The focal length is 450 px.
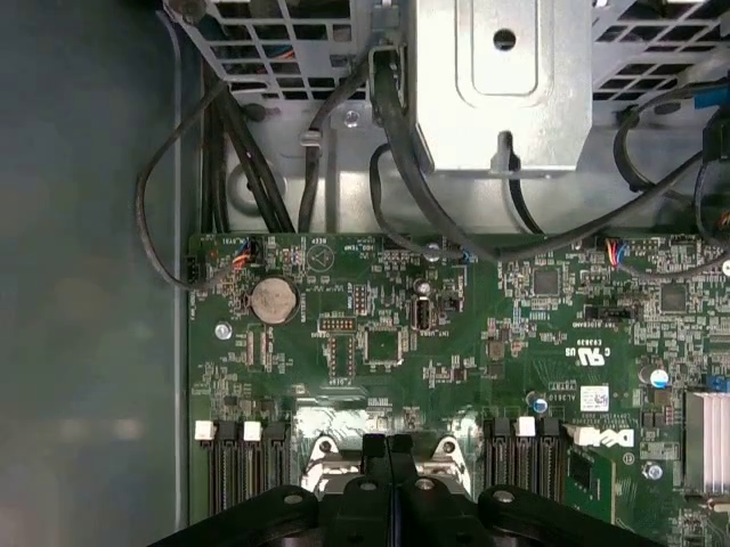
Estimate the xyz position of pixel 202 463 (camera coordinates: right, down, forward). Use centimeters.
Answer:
(-7.2, 8.3, 20.3)

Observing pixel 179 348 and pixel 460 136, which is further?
pixel 179 348

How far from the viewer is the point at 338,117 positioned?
0.706ft

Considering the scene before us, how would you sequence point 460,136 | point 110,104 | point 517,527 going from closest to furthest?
1. point 517,527
2. point 460,136
3. point 110,104

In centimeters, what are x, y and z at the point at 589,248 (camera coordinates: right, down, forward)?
(10.3, -1.3, 20.4)

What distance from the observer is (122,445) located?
155 millimetres

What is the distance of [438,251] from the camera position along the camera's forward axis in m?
0.20

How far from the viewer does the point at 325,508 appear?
10.9 centimetres

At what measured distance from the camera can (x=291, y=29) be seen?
150 millimetres

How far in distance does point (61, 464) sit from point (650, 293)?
0.23 metres

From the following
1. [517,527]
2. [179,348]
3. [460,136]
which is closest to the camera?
[517,527]

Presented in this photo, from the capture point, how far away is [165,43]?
186 mm

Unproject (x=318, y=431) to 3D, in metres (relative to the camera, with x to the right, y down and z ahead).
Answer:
(-0.020, 0.069, 0.205)

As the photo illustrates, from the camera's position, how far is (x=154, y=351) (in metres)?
0.18

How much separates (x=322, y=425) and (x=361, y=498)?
0.332 ft

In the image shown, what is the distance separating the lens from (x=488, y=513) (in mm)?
104

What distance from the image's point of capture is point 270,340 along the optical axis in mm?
205

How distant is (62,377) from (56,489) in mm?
30

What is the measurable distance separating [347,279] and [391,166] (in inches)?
2.36

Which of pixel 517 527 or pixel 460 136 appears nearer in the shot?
pixel 517 527

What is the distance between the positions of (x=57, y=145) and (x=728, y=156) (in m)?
0.21

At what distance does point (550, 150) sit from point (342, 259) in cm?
10.5

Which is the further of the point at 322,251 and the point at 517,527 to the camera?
the point at 322,251
